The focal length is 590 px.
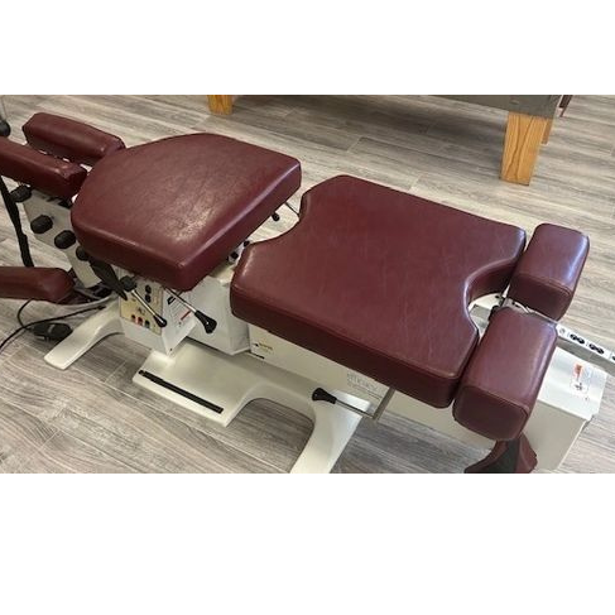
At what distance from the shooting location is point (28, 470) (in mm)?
1342

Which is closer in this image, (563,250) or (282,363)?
(563,250)

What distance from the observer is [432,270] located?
1027mm

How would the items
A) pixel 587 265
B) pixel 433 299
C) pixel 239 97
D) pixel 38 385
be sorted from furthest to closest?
pixel 239 97, pixel 587 265, pixel 38 385, pixel 433 299

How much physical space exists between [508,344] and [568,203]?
4.60 ft

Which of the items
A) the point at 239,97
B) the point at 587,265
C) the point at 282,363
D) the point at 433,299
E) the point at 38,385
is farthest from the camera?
the point at 239,97

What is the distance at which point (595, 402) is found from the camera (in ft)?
3.31

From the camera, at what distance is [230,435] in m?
1.40

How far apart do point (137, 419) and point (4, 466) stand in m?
0.29

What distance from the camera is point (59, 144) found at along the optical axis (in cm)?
138

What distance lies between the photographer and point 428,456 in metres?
1.36

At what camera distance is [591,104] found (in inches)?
104

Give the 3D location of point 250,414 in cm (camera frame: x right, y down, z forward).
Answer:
(-14, 26, 144)

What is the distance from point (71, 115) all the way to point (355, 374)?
2126mm

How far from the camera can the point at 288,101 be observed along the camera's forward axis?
267 cm

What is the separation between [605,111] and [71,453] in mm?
2533

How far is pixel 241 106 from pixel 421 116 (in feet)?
2.62

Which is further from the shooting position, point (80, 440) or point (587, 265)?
point (587, 265)

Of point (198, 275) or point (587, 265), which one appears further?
point (587, 265)

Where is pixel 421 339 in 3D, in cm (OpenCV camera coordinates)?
(18, 5, 93)

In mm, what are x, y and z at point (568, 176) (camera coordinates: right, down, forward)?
(987, -496, 2201)

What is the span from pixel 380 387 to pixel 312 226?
33 centimetres

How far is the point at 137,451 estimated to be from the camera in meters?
1.37
